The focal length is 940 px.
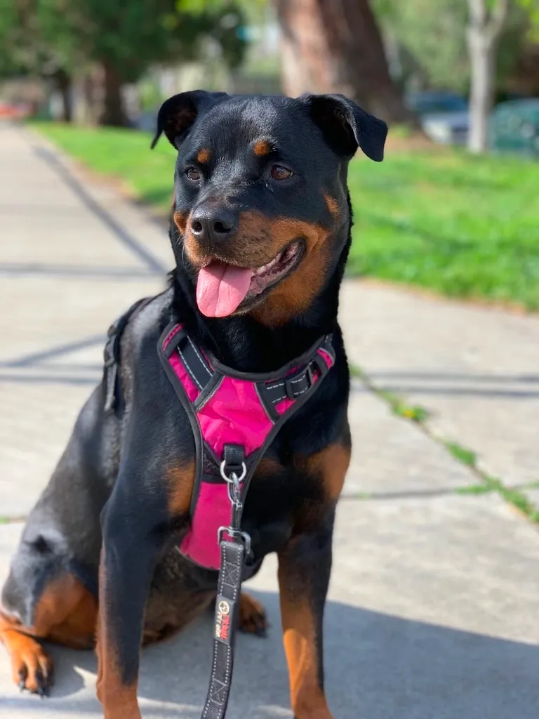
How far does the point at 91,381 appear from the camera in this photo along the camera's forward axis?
17.9ft

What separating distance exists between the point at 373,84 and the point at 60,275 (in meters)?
8.12

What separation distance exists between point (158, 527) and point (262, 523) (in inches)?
11.7

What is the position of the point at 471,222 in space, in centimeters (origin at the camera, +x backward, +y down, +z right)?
(-977, -143, 211)

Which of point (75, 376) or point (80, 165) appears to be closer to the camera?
point (75, 376)

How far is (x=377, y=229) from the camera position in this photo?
378 inches

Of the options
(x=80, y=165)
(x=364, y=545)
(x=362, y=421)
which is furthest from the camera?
(x=80, y=165)

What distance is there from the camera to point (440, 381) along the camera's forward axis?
5.58 m

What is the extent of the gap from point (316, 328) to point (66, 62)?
32.8 metres

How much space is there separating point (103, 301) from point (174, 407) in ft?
16.3

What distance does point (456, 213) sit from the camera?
10.2 m

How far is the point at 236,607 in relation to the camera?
246 centimetres

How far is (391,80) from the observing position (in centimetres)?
1502

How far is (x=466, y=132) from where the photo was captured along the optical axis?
2842 centimetres

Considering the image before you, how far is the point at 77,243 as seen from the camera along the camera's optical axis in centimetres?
989

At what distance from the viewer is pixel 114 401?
2.71m

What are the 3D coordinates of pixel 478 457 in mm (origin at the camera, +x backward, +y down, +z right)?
(-4523, 473, 1009)

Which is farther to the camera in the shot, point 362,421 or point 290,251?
point 362,421

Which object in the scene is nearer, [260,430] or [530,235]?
[260,430]

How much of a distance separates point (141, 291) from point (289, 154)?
5.26 meters

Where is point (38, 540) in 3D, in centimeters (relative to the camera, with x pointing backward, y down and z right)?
(-289, 56, -72)

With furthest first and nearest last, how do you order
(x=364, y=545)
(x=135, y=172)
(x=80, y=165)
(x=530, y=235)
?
(x=80, y=165) > (x=135, y=172) > (x=530, y=235) > (x=364, y=545)

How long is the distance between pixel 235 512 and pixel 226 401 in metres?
0.29
